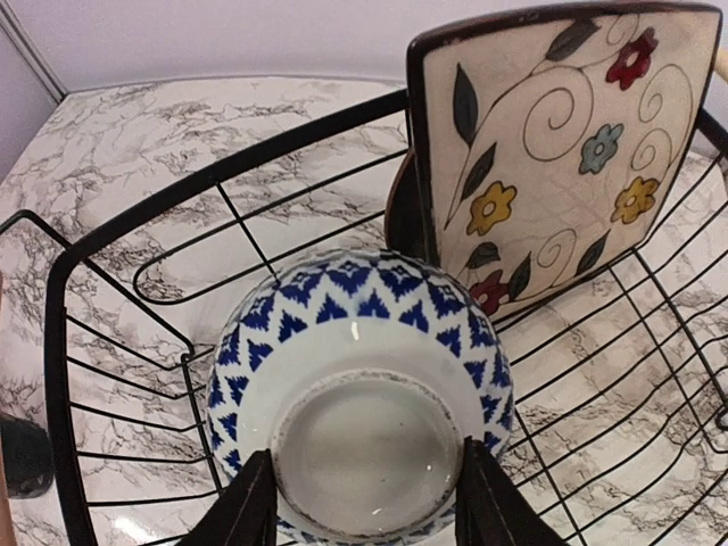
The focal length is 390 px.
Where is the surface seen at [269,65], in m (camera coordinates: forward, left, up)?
(0.488, 0.118, 0.285)

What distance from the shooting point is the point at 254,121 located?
44.0cm

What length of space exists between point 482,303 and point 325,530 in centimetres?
19.7

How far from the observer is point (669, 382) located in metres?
0.244

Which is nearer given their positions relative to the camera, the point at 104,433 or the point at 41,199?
the point at 104,433

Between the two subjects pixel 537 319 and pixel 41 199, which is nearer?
pixel 537 319

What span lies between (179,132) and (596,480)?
0.578 metres

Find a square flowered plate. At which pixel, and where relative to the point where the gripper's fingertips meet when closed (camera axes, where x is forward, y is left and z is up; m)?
(557, 147), offset (0.079, -0.101, 0.114)

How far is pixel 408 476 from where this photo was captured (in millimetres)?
89

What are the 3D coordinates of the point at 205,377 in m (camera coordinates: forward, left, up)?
(0.304, 0.124, -0.089)

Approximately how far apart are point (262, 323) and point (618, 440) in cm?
28.6

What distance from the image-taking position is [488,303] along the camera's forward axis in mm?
256

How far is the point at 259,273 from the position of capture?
0.341 meters

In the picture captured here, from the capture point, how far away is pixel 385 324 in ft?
0.330

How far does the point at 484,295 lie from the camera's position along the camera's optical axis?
250 mm

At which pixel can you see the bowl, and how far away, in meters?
(360,341), 0.098 meters

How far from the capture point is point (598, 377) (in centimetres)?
26.0

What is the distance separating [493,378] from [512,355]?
0.646ft

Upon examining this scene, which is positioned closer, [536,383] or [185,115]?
[536,383]
